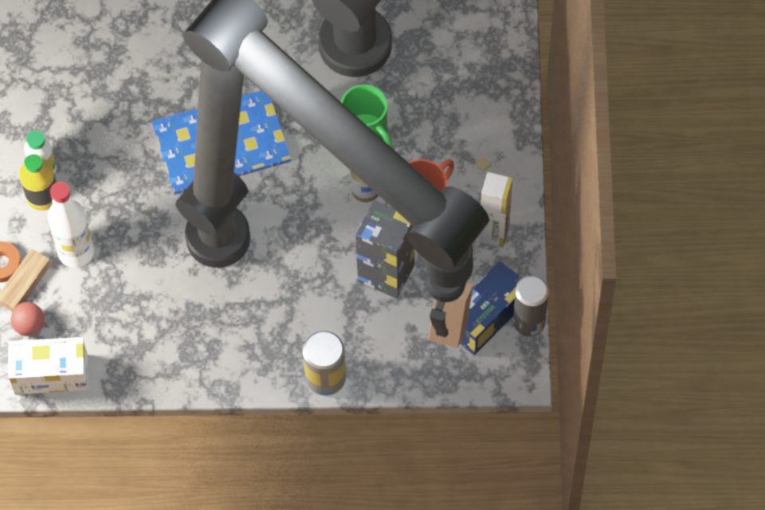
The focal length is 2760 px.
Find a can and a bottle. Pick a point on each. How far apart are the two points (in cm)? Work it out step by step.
Can: at (531, 306), depth ~ 441.4 cm
Bottle: at (69, 228), depth ~ 446.2 cm
Offset across the image ~ 75.5 cm
Depth offset = 446.2 - 441.4 = 4.8 cm
Straight-line distance = sqrt(offset across the image**2 + depth offset**2) = sqrt(75.5**2 + 4.8**2) = 75.7 cm
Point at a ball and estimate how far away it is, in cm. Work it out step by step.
Position in the image: (27, 319)
Opposite edges: (15, 331), (39, 306)
Apparent span = sqrt((39 - 15)**2 + (331 - 306)**2) = 35 px
Physical span ~ 5.6 cm
Depth = focal length * physical span / apparent span = 2760 * 5.6 / 35 = 441.6 cm
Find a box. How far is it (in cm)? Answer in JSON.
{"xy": [496, 209], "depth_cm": 447.1}
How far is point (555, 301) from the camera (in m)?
5.239
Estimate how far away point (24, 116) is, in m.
4.712
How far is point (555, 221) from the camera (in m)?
5.209
